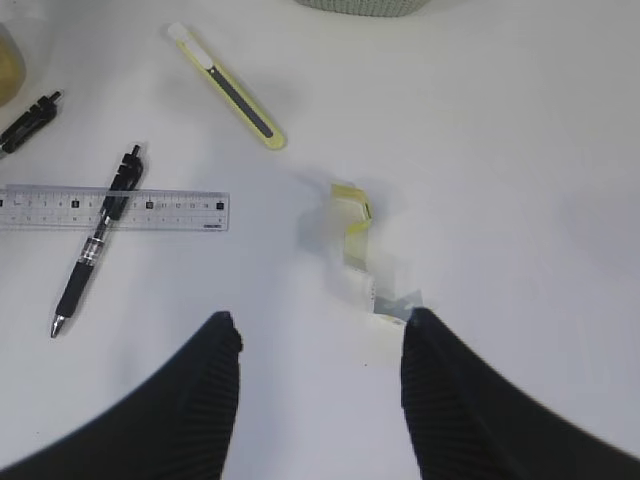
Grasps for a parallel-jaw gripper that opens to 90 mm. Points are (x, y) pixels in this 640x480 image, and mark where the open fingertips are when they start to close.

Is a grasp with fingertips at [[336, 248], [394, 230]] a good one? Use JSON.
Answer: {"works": false, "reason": "misses"}

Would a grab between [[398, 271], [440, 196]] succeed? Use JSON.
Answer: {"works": false, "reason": "misses"}

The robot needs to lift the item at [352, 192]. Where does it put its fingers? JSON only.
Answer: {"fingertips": [[331, 214], [377, 201]]}

